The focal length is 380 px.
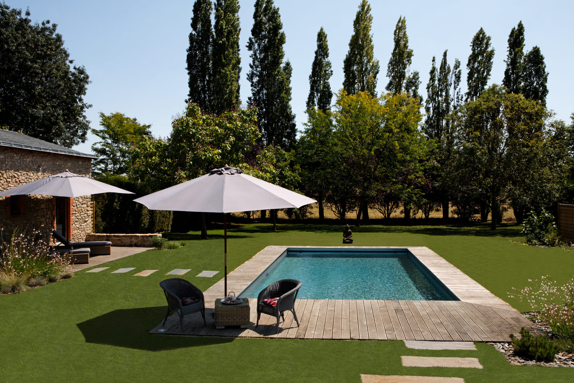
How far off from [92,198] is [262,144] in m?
14.3

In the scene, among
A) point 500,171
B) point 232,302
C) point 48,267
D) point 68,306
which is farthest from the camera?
point 500,171

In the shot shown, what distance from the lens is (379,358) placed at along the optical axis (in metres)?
4.97

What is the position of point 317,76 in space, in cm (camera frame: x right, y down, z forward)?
(271, -1018, 3326)

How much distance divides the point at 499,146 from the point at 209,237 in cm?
1867

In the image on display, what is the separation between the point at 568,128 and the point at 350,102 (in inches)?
597

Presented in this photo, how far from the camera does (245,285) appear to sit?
8927mm

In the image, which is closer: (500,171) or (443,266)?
(443,266)

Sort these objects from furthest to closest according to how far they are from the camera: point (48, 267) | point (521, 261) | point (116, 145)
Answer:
1. point (116, 145)
2. point (521, 261)
3. point (48, 267)

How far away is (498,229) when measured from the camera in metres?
24.3

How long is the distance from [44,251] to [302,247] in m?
8.82

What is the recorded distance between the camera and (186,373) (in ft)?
15.1

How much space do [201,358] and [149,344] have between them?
1025mm

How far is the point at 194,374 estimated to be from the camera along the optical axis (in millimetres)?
4582

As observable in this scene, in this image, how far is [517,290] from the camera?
8532 mm

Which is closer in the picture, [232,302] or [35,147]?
[232,302]

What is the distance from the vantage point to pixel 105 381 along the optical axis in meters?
4.43

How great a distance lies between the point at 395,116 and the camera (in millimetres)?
27015

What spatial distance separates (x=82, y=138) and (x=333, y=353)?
34.8 meters

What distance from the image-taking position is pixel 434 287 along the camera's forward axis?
9673mm

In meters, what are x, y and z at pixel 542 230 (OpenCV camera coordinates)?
(12.10, 1.86, 17.65)

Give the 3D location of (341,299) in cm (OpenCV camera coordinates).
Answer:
(121, 239, 837)

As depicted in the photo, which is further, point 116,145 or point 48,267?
point 116,145
